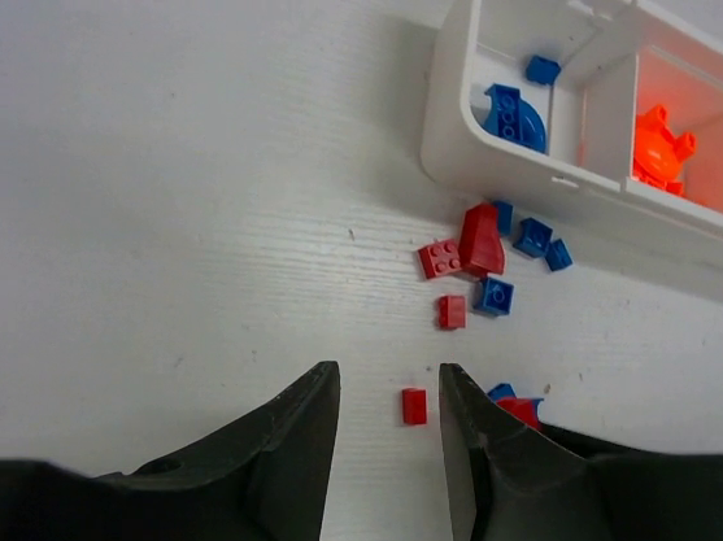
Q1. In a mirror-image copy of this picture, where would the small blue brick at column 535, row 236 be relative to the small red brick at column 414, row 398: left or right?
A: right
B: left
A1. B

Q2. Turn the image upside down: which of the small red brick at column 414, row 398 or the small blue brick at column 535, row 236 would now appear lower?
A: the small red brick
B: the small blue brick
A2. B

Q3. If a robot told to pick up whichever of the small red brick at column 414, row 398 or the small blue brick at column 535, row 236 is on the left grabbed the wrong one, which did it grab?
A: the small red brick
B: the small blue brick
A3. B

